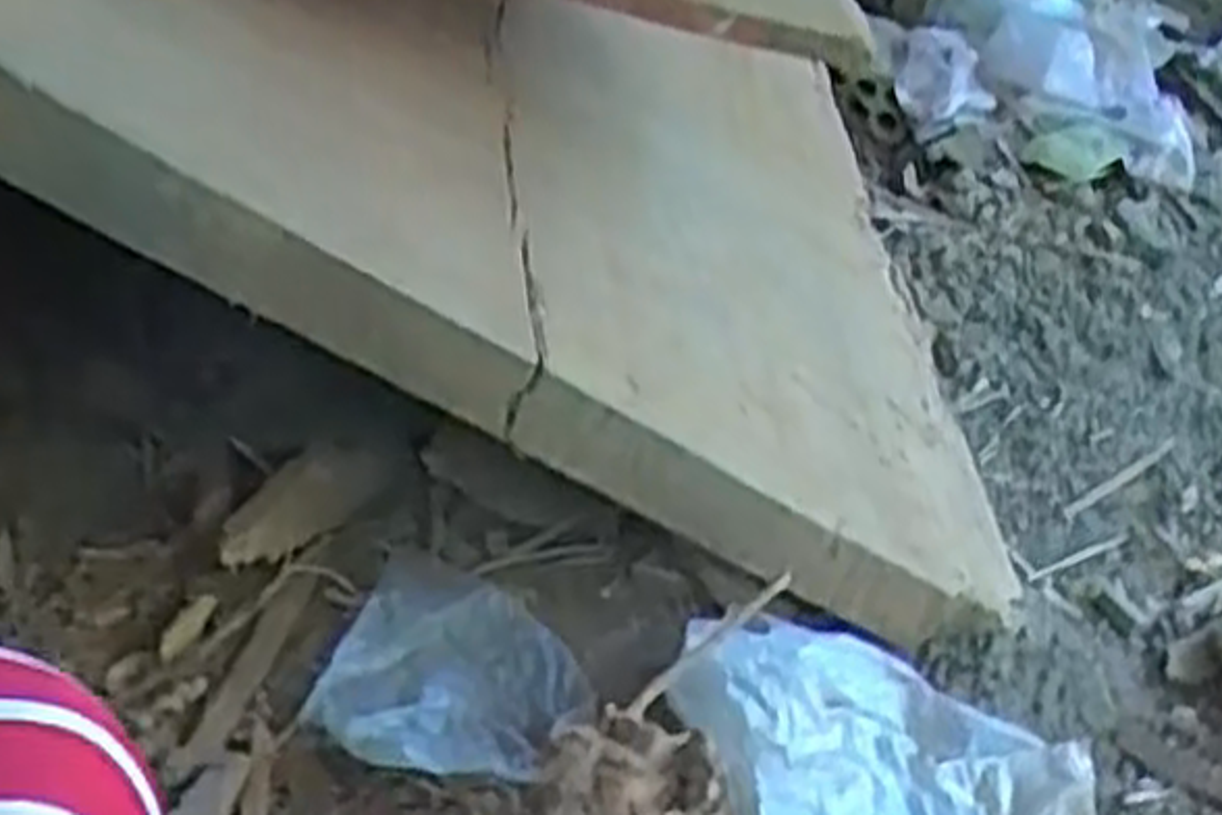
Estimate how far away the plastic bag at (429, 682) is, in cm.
80.9
